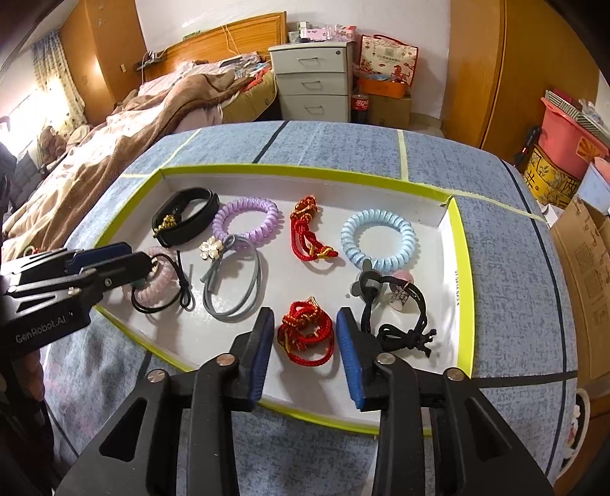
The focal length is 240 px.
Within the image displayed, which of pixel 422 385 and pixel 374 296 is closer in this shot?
pixel 422 385

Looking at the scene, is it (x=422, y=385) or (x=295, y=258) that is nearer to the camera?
(x=422, y=385)

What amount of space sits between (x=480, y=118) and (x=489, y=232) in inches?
34.36

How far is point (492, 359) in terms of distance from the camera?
99 millimetres

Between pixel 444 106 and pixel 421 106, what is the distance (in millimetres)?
185

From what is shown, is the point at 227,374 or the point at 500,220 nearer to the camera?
the point at 227,374

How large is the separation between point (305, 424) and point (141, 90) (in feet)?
7.403

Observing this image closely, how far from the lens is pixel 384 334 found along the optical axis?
114 mm

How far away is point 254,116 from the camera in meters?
0.974

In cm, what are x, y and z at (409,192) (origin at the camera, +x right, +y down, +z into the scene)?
(7.5, -4.5, 15.0)

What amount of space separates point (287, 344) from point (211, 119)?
876 millimetres

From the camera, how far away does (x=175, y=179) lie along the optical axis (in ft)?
0.678

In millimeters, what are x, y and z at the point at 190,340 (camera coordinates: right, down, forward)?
(-70, 53, 128)

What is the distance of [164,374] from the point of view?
65 millimetres

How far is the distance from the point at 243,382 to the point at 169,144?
0.391 m

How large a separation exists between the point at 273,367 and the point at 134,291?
117 millimetres

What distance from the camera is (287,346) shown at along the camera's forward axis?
0.381ft

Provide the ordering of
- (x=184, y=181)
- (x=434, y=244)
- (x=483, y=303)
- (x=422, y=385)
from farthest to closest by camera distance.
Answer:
(x=184, y=181)
(x=434, y=244)
(x=483, y=303)
(x=422, y=385)

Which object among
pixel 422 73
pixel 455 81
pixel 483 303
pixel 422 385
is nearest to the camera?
pixel 422 385

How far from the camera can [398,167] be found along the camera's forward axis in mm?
206

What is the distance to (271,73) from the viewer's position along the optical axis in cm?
98.4

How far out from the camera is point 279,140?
0.838 ft

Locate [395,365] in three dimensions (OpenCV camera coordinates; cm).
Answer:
(3.2, 3.8, 7.2)
